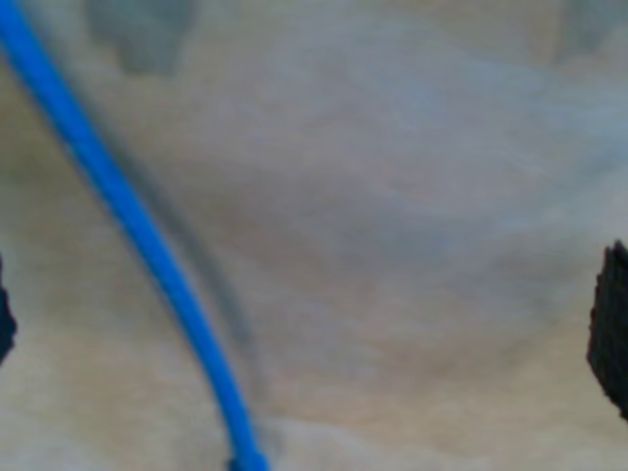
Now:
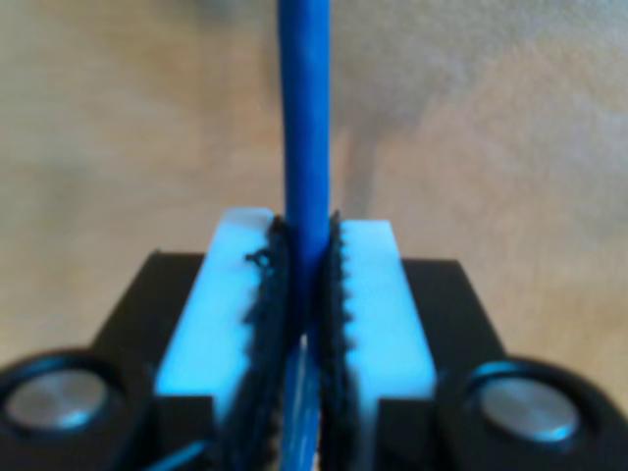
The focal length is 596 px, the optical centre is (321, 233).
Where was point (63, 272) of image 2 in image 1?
out of view
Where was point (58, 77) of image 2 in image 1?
out of view
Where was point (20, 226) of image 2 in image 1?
out of view
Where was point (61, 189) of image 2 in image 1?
out of view
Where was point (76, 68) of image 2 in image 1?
out of view
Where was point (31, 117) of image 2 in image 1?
out of view
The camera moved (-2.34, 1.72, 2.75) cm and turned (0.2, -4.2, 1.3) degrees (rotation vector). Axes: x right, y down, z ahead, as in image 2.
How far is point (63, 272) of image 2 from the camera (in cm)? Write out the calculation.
Same point in image 1: out of view, so can't triangulate
Estimated depth ≈ 13.8 cm
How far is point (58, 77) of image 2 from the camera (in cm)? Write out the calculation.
Same point in image 1: out of view, so can't triangulate
Estimated depth ≈ 11.2 cm
